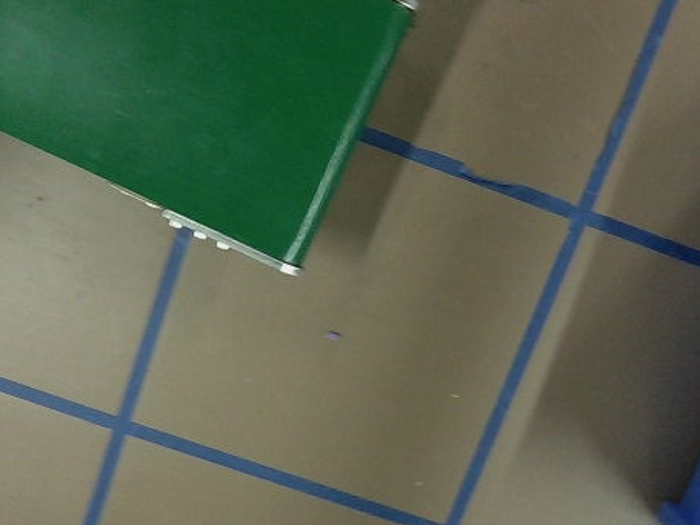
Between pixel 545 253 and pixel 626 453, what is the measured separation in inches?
6.19

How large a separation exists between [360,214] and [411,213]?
1.31 inches

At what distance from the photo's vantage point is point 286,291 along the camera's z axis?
475mm

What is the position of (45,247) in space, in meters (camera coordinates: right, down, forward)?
(-0.200, -0.010, 0.468)

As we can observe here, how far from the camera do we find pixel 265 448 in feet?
1.621

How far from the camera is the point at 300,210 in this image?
1.291 feet

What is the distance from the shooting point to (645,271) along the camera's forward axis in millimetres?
477

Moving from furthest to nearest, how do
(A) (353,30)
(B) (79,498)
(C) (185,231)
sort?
(B) (79,498)
(C) (185,231)
(A) (353,30)

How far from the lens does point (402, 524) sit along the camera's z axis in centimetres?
50.6

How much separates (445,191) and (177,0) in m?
0.199

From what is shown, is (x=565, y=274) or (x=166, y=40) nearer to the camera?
(x=166, y=40)

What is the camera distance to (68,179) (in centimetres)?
46.0

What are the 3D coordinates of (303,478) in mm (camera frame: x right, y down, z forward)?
(-33, 152, 498)

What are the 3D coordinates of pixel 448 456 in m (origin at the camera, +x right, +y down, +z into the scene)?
(0.069, 0.136, 0.497)

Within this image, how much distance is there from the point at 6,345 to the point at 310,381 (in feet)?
0.676

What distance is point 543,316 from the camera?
0.481 metres

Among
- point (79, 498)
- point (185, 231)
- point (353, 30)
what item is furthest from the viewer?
point (79, 498)

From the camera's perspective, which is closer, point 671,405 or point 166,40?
point 166,40

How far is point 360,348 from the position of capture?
483 millimetres

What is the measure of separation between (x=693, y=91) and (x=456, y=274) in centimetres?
19.1

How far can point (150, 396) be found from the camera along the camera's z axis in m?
0.486

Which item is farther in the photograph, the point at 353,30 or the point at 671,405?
the point at 671,405

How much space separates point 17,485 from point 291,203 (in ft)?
0.968
